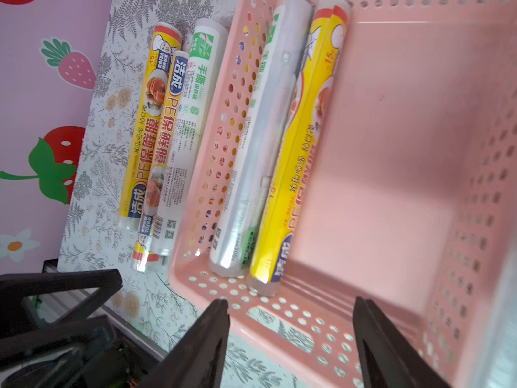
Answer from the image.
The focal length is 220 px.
Operator: Report the distance the pink basket located at (x=451, y=69) lies ahead of the fingertips along the gripper's heading. Spell it out.
Robot: Eighteen centimetres.
Operator: Should the TCP slide left or right to align with the pink basket located at (x=451, y=69)?
Robot: Right.
Operator: How far to go forward till I'm level with the white green-labelled roll located at (x=205, y=47)? Spell it out.
Robot: Twenty-nine centimetres.
Operator: Quick one: lateral offset from the jaws to the white green-labelled roll located at (x=205, y=47)? Spell it out.
Robot: Left by twelve centimetres.
Operator: For the tool to point directly at the white green-labelled roll located at (x=205, y=47), does it move up or down in the camera picture?
Robot: Up.
